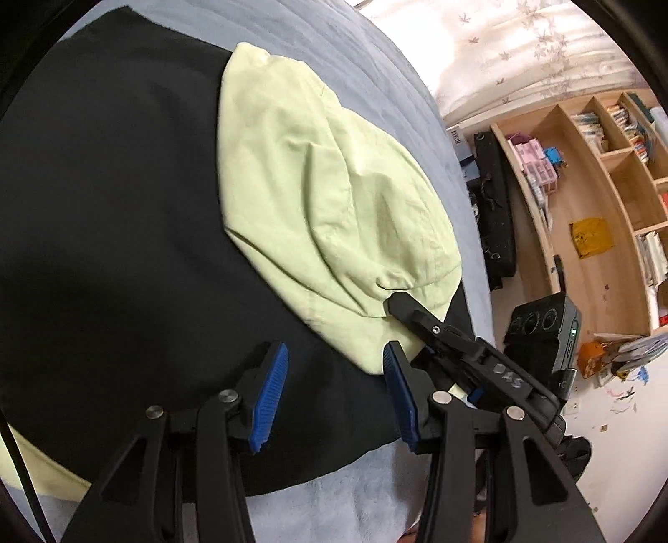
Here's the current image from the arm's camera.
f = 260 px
Operator: The spot at pixel (x=397, y=302) vs the spot at pixel (x=526, y=260), which is nearer the lens?
Robot: the spot at pixel (x=397, y=302)
Operator: The spot at pixel (x=211, y=377) vs the spot at pixel (x=492, y=177), which is nearer the lens?
Robot: the spot at pixel (x=211, y=377)
Operator: The spot at pixel (x=380, y=85) vs the spot at pixel (x=150, y=264), which is nearer the lens?
Robot: the spot at pixel (x=150, y=264)
